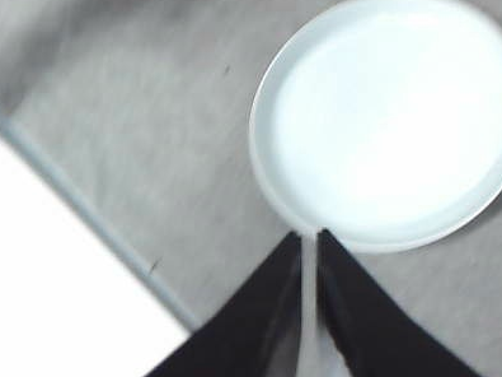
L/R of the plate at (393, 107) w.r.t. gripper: right
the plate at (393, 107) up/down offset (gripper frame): down 6.6 centimeters
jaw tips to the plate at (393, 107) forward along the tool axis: 25.9 centimeters
